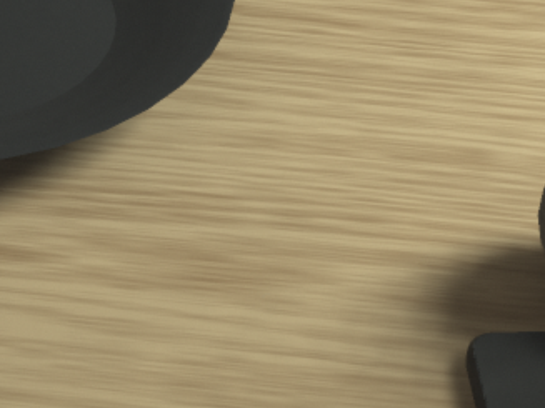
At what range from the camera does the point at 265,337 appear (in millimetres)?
523

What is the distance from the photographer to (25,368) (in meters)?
0.51

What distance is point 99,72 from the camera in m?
0.62

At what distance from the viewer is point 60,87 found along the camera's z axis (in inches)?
24.00

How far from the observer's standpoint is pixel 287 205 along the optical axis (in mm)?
572
